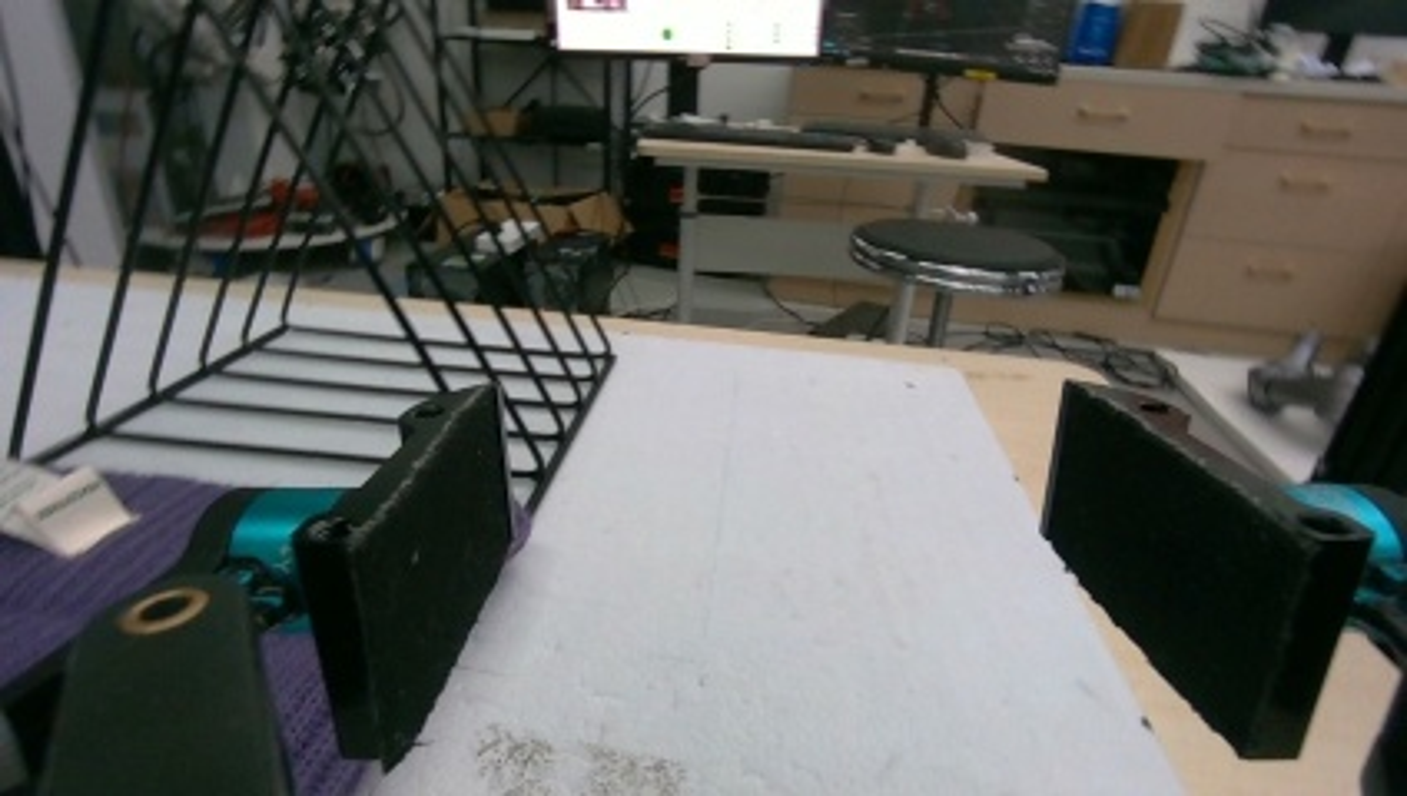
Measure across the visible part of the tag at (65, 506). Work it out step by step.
Physical size ≈ 2.3 cm
Edges: (58, 555), (70, 473)
Size in the image = √((70 − 58)² + (555 − 473)²) = 83 px
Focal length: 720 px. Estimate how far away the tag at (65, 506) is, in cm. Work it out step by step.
Distance = focal length × physical size / size in the image = 720 × 2.3 / 83 = 20.0 cm
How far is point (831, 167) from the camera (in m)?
1.366
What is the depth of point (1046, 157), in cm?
225.9
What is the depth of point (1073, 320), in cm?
239.1
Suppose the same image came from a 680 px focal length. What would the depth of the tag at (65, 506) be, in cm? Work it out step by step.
Distance = focal length × physical size / size in the image = 680 × 2.3 / 83 = 18.8 cm
